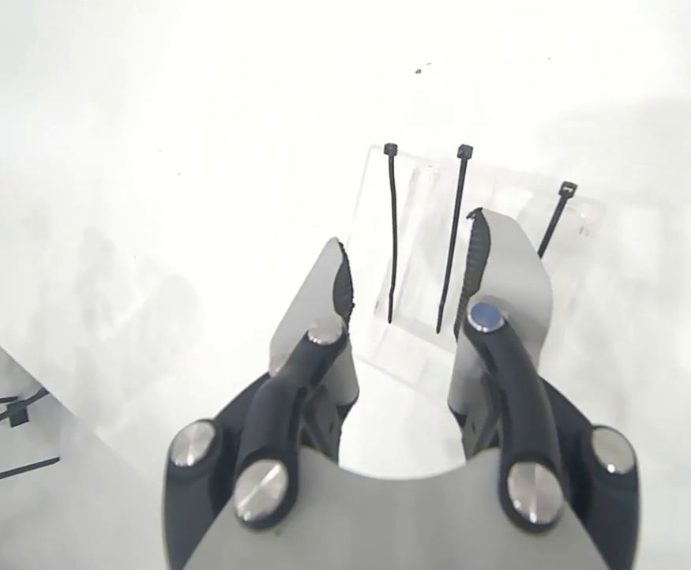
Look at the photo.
[INFO] depth reading for pixel column 272, row 436 (centimeters): 6.8
[INFO] depth reading for pixel column 26, row 521 (centimeters): 284.3
[INFO] depth reading for pixel column 689, row 239 (centimeters): 11.6
[INFO] depth reading for pixel column 219, row 379 (centimeters): 29.4
